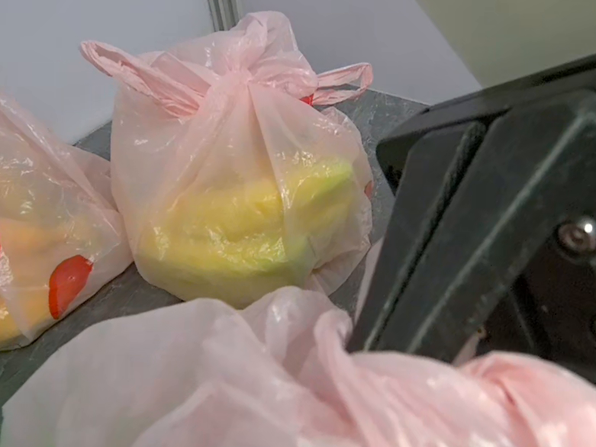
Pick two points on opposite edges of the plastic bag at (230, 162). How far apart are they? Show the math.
Physical span ≈ 20.2 cm
Edge pixels: (114, 183), (360, 140)
Span in pixels = sqrt((360 - 114)^2 + (183 - 140)^2) = 250 px
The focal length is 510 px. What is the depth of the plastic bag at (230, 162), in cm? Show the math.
Distance = focal length * physical span / span in pixels = 510 * 20.2 / 250 = 41.2 cm
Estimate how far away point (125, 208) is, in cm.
41.1
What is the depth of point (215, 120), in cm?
39.7
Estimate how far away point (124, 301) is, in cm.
45.1
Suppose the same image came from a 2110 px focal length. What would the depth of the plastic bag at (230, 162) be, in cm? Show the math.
Distance = focal length * physical span / span in pixels = 2110 * 20.2 / 250 = 170.5 cm
